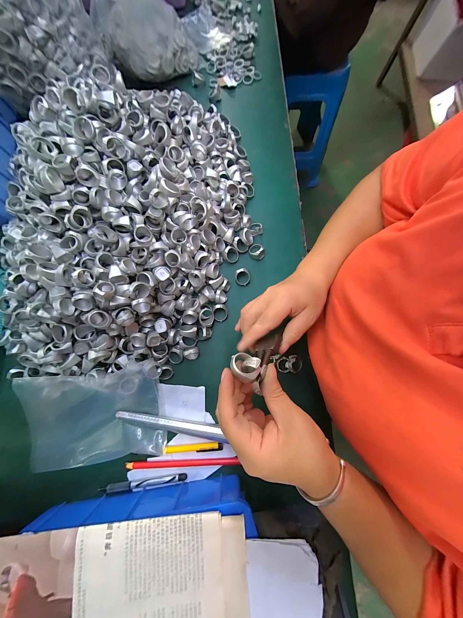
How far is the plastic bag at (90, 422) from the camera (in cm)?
30.5
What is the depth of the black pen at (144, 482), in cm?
29.9
